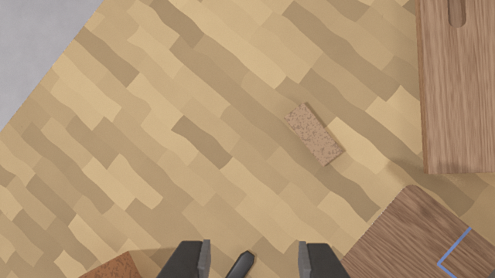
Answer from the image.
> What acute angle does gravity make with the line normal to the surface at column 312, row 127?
0 degrees.
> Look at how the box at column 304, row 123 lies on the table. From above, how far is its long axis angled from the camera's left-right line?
52 degrees.
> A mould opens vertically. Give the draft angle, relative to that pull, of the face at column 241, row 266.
90 degrees.
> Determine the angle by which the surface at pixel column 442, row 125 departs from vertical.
90 degrees.
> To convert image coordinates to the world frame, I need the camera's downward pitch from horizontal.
81 degrees.
